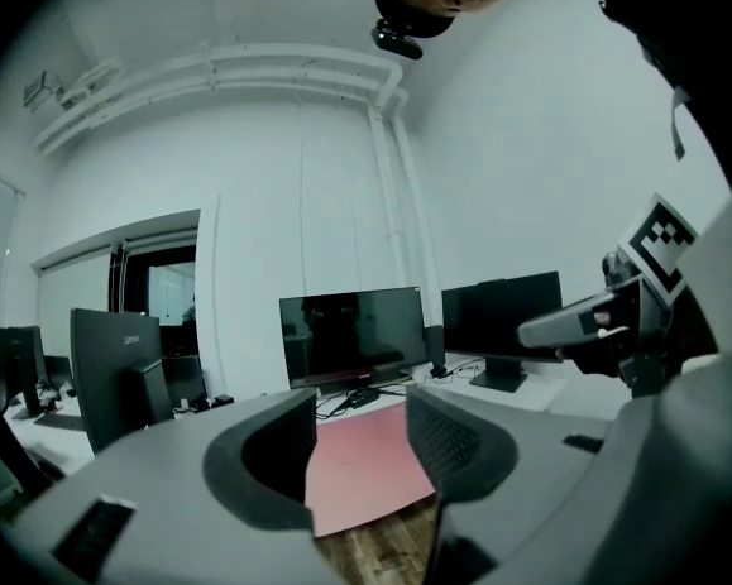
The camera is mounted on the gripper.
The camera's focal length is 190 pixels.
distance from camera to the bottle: Not in the image.
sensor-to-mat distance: 33.3 cm.
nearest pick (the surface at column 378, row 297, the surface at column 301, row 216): The surface at column 378, row 297.
